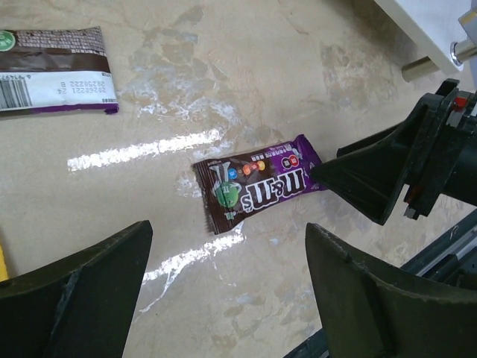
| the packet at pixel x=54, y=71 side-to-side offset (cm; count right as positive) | -11.3 |
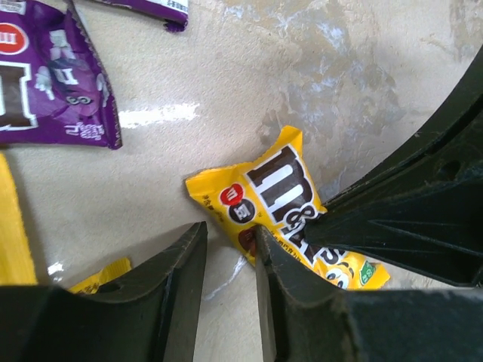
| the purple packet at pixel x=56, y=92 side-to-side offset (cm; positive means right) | -6.1 |
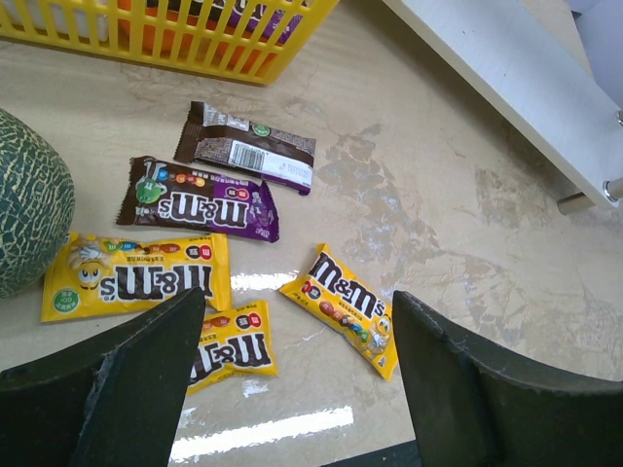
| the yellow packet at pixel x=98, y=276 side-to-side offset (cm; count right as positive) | -14.5 |
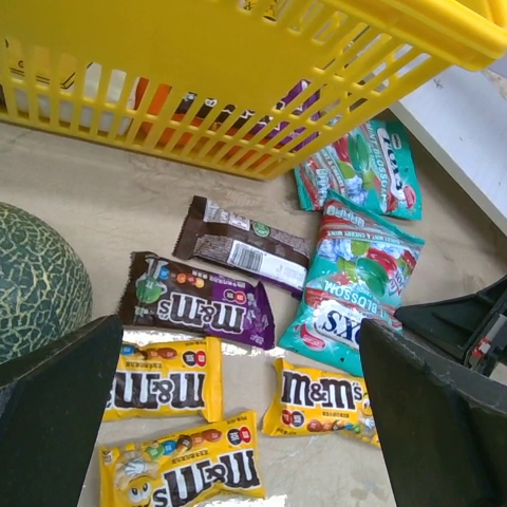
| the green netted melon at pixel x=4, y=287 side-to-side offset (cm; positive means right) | -10.8 |
